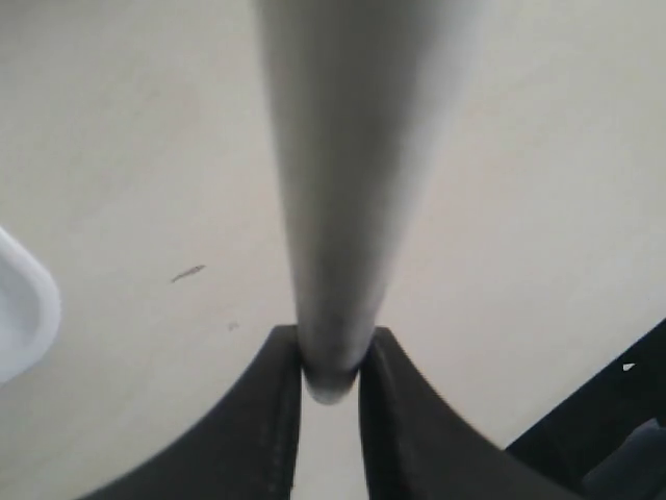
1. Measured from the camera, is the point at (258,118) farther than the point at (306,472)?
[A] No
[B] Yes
A
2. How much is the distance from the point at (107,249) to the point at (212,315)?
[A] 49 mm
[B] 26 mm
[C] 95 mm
A
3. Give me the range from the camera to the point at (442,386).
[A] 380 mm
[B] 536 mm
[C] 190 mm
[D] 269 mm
D
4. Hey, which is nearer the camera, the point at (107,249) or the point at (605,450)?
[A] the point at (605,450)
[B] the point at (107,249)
B
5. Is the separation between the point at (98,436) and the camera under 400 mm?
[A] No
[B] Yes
B
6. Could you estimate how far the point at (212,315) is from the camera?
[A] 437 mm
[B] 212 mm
B
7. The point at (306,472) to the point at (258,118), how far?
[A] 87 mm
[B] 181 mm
B
